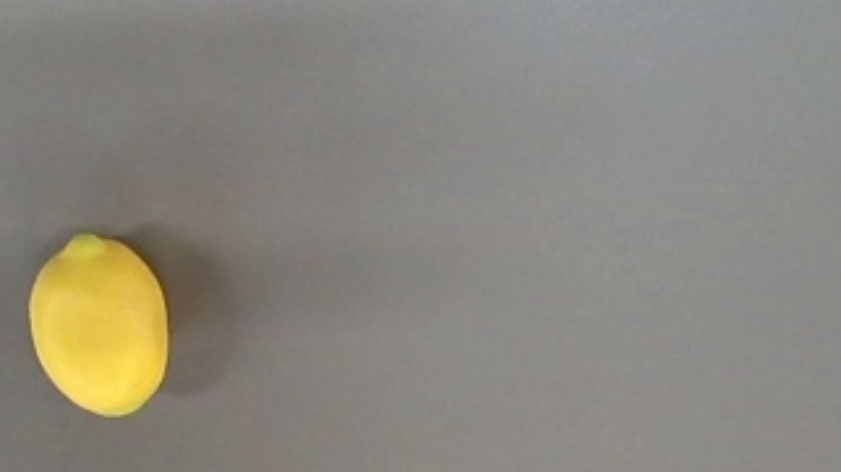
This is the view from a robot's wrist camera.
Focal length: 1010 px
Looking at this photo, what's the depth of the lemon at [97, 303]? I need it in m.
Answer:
0.467 metres
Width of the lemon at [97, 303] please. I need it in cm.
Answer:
6.2 centimetres
